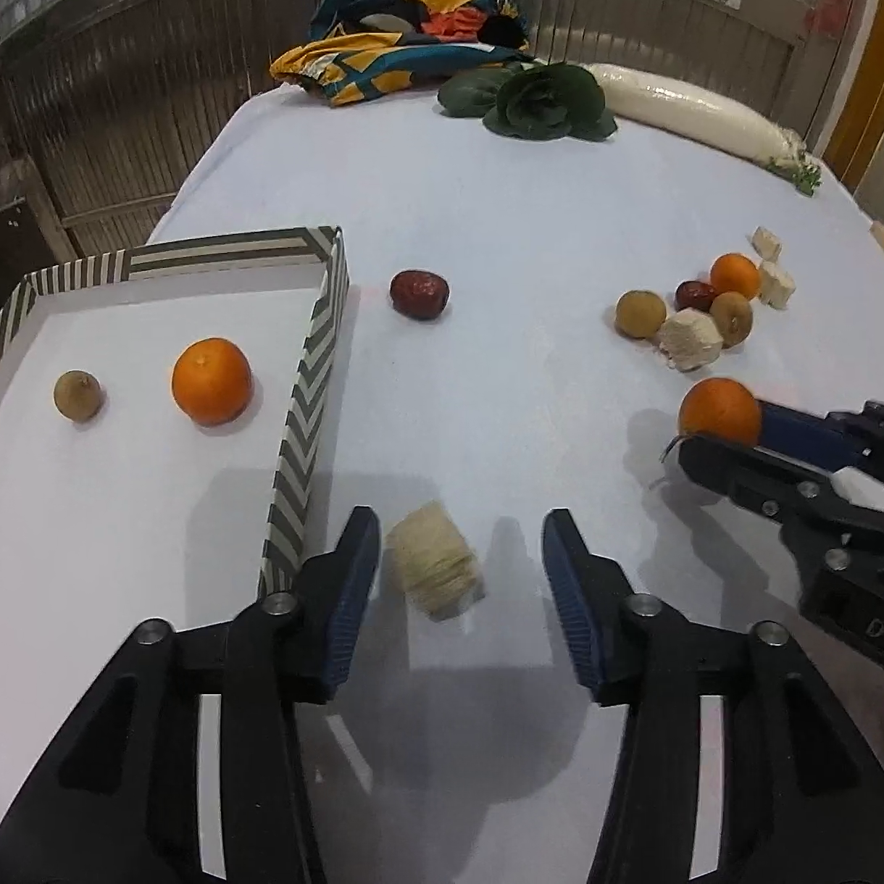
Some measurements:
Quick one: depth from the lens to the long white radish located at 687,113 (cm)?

approximately 36.7cm

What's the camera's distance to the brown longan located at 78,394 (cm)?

approximately 14.7cm

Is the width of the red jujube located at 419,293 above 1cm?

yes

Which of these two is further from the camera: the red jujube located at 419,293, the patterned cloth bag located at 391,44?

the patterned cloth bag

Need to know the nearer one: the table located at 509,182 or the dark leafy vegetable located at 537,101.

the table

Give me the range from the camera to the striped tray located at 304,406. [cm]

approximately 13.9cm

